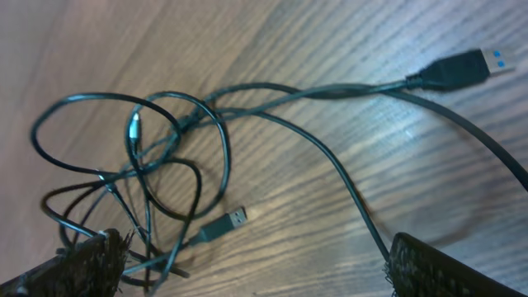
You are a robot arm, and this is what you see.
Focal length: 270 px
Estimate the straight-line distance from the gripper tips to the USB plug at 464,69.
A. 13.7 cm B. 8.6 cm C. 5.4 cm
A
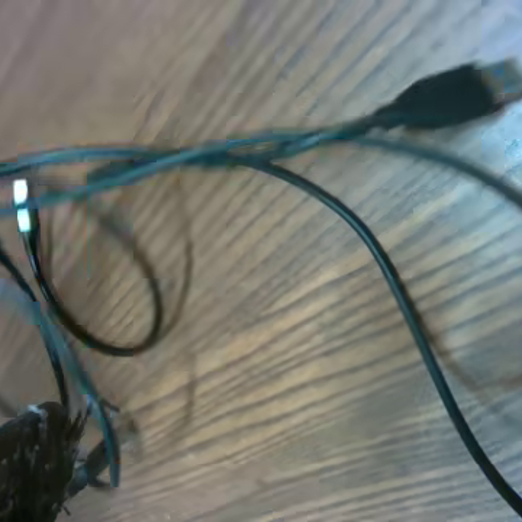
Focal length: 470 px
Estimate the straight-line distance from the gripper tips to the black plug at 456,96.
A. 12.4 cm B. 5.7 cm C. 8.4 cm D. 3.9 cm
A
